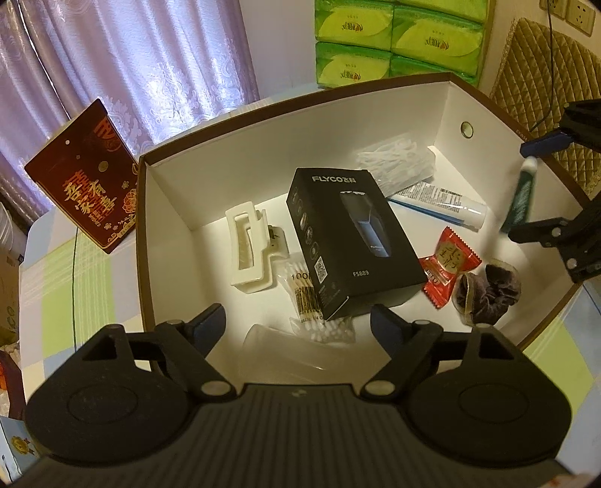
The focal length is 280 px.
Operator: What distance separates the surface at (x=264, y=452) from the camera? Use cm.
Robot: approximately 4.1 cm
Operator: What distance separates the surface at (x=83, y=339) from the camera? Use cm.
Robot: approximately 24.2 cm
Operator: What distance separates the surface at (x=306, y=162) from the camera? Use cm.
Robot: approximately 29.0 cm
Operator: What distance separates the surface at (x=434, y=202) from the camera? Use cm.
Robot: approximately 27.2 cm
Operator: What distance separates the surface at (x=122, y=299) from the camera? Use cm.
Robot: approximately 26.9 cm
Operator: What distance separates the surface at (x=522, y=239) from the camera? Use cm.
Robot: approximately 16.2 cm
